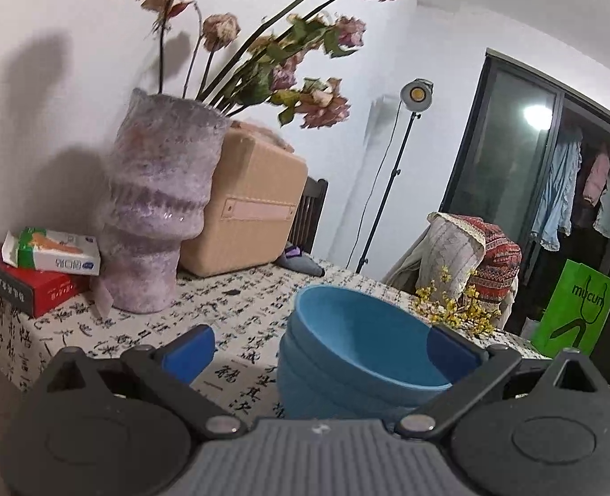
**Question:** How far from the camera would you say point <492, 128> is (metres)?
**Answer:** Around 2.057m.

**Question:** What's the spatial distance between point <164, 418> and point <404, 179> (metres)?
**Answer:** It's about 2.270m.

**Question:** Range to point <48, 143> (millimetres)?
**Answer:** Roughly 319mm from the viewpoint.

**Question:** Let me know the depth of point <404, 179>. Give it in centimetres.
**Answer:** I'd estimate 215.8cm.

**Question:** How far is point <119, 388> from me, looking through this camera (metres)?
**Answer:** 0.083m, roughly.

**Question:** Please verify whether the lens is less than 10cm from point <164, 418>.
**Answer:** Yes.

